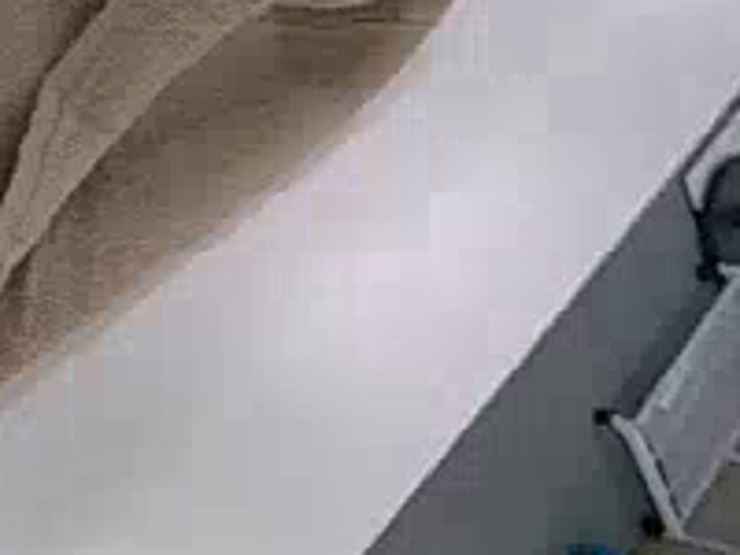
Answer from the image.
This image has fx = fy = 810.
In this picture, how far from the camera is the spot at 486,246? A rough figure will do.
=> about 41 centimeters
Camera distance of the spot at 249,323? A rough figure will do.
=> about 32 centimeters
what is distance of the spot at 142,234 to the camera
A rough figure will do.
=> about 25 centimeters
